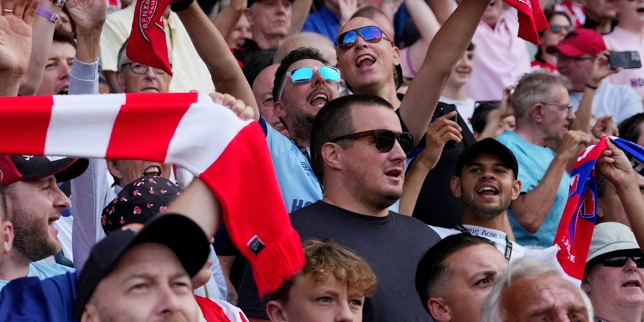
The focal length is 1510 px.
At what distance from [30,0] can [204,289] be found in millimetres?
1673

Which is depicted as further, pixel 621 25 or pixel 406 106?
pixel 621 25

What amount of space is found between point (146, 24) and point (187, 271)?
270cm

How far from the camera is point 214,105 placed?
442 cm

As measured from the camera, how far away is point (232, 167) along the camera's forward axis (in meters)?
4.29

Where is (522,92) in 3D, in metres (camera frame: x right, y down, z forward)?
(1.06, -0.37, 8.11)

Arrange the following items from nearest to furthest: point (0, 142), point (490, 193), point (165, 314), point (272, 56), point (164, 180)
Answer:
point (165, 314), point (0, 142), point (164, 180), point (490, 193), point (272, 56)

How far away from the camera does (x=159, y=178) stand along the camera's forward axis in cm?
543

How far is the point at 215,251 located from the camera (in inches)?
229

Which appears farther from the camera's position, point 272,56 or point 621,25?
point 621,25

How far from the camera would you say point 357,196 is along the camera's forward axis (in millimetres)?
5721

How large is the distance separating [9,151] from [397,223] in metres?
1.84

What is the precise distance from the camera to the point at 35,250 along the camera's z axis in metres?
4.85

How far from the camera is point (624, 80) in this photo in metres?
10.7

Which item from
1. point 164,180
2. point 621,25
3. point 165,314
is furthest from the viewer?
point 621,25

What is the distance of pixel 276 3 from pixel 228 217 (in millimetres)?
4759

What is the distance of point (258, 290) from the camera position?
4954mm

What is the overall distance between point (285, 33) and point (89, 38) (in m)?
3.34

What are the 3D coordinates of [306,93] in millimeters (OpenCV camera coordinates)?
(-72, -306, 6815)

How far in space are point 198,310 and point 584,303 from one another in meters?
1.04

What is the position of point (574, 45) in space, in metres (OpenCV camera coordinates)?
(1.65, -0.76, 10.07)

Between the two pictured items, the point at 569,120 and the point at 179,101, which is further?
the point at 569,120

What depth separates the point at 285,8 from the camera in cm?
889
